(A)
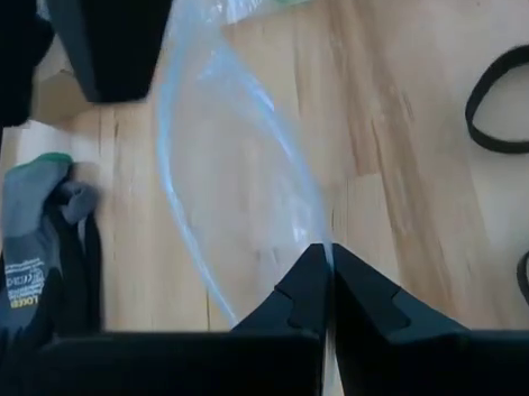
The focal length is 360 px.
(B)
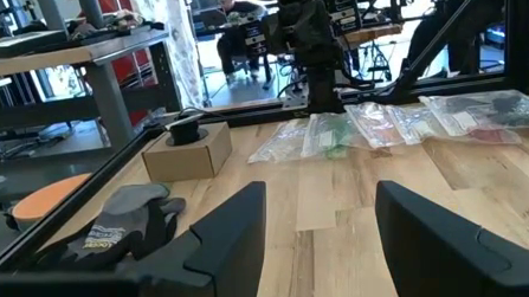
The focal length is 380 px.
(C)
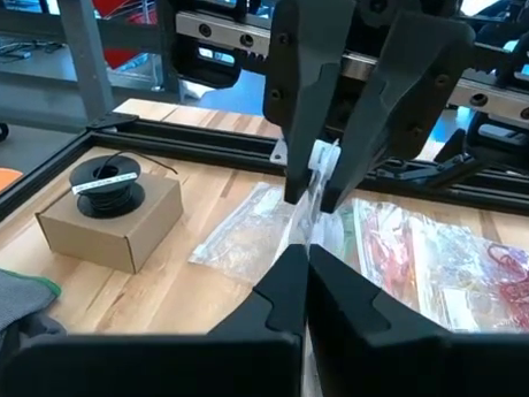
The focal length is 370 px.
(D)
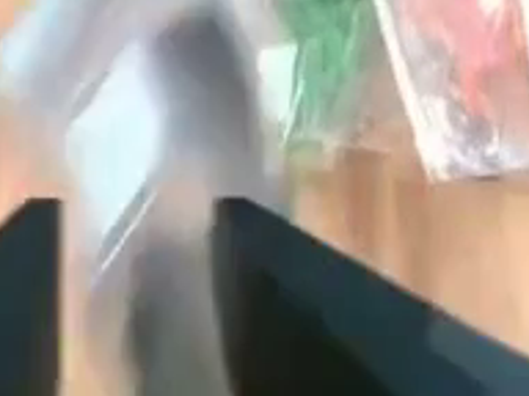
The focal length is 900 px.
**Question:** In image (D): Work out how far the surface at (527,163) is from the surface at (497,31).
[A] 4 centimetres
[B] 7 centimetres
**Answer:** B

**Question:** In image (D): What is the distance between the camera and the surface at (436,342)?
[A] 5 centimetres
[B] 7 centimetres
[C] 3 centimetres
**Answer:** B

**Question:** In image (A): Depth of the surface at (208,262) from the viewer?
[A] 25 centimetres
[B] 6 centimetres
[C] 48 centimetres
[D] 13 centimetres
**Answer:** A

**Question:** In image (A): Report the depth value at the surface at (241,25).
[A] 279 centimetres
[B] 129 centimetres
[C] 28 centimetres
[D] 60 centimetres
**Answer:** C

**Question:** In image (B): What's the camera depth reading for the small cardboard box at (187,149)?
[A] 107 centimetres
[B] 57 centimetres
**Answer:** B

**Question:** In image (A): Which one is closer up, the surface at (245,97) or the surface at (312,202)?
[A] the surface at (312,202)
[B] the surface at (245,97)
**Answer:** A

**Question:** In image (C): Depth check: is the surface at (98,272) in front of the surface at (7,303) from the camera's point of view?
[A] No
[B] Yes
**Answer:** A

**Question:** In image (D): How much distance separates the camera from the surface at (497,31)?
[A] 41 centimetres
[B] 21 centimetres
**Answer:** A

